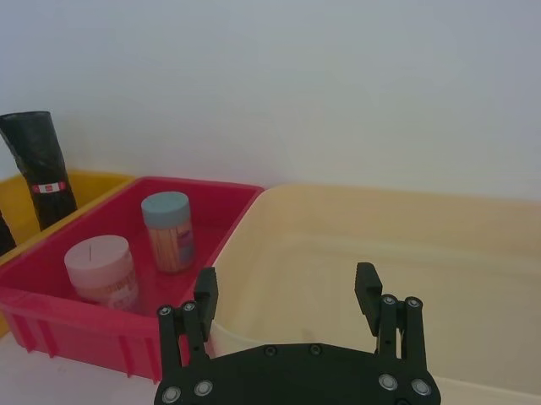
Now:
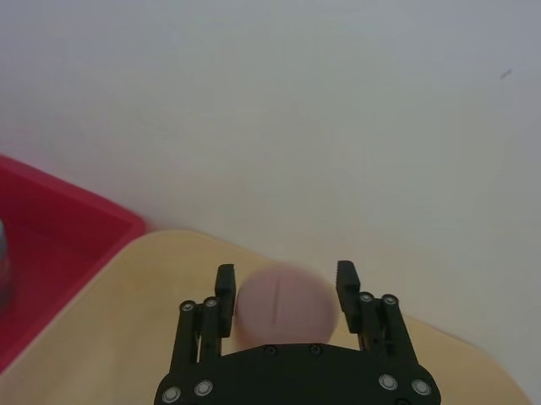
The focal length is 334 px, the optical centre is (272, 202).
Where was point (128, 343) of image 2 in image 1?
[277, 267]
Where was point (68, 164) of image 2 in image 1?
[202, 175]
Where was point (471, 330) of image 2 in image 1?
[527, 189]
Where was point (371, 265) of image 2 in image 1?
[429, 166]
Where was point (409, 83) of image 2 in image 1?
[404, 31]
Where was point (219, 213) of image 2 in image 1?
[310, 169]
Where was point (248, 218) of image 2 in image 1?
[331, 164]
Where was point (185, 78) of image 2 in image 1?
[269, 84]
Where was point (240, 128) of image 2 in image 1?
[310, 102]
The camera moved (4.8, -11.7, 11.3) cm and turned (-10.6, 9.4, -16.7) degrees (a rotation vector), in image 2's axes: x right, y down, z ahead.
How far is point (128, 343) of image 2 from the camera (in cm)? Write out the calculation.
Match in image 1: (277, 267)
Lens distortion: small
Without the rotation = (277, 267) rotated by (10.6, -9.4, 16.7) degrees = (213, 196)
Parallax in y = 196 - 343 = -147 px
Pixels from centre = 196 - 202 = -6 px
Depth = (focal length * move down - pixels from centre * move ahead) / parallax = (334 * (-11.7) - (-6) * 11.3) / (-147) = (-3907.8 - (-67.8)) / (-147) = -3840 / (-147) = 26.1 cm
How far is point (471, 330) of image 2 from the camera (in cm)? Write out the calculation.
Match in image 1: (527, 189)
Lens distortion: small
Without the rotation = (527, 189) rotated by (10.6, -9.4, 16.7) degrees = (453, 191)
Parallax in y = 191 - 330 = -139 px
Pixels from centre = 191 - 202 = -11 px
Depth = (focal length * move down - pixels from centre * move ahead) / parallax = (334 * (-11.7) - (-11) * 11.3) / (-139) = (-3907.8 - (-124.3)) / (-139) = -3783.5 / (-139) = 27.2 cm
